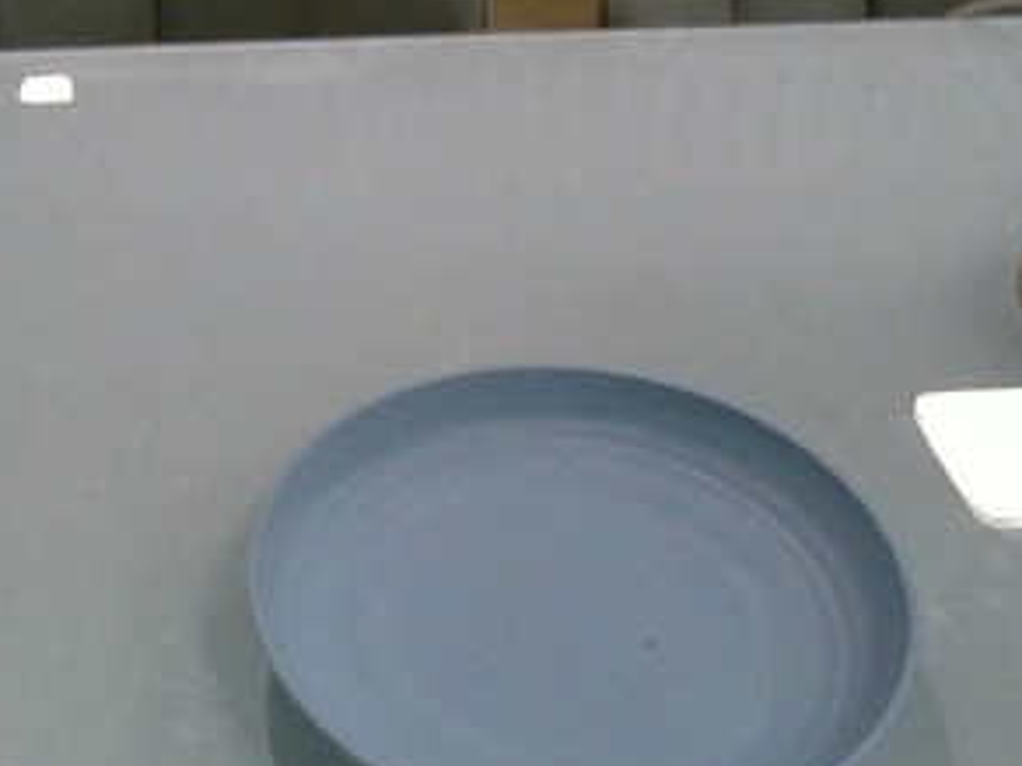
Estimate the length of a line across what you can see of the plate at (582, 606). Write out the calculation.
True size ≈ 19.2 cm
Edge pixels: (253, 605), (908, 605)
Size in the image = 908 - 253 = 655 px
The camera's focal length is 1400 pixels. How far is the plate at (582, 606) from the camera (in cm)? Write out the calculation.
Depth = focal length × true size / size in the image = 1400 × 19.2 / 655 = 41.0 cm
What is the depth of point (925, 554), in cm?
45.6
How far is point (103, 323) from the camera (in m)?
0.594
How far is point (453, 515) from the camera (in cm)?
47.5
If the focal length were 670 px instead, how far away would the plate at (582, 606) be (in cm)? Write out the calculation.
Depth = focal length × true size / size in the image = 670 × 19.2 / 655 = 19.6 cm
